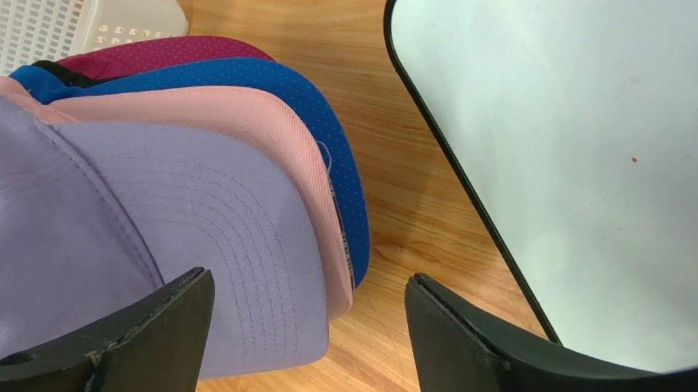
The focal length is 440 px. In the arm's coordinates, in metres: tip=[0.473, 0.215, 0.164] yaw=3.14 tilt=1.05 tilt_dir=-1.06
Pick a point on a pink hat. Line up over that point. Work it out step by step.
Pink hat: pixel (117, 61)
Where the gripper would land: (470, 253)
Offset right in the picture ≈ -0.144 m
Offset up in the picture ≈ 0.111 m
Picture right, in the arm's axes = (cos(yaw), sin(yaw)) = (cos(3.14), sin(3.14)) = (-1.000, 0.002)
Picture up, in the arm's axes = (-sin(yaw), cos(yaw)) = (-0.002, -1.000)
Move = offset right × picture right + offset up × picture up = -0.144 × (-1.000, 0.002) + 0.111 × (-0.002, -1.000) = (0.144, -0.111) m
Goal = tip + move = (0.473, 0.215) + (0.144, -0.111) = (0.617, 0.104) m
Length of the move = √(0.144² + (-0.111)²) = 0.182 m
Lined up before the move (within 0.02 m)? 0.182 ≥ 0.02, so no
